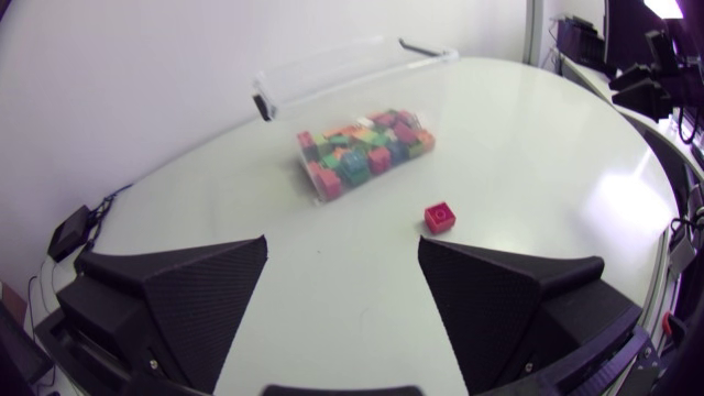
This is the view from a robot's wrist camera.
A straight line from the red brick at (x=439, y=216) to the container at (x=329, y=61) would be 31 centimeters long.
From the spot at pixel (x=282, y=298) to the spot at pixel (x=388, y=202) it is 20 centimeters.
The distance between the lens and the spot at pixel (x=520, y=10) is 82 centimeters.
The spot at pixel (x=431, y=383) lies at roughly 18 centimeters from the camera.
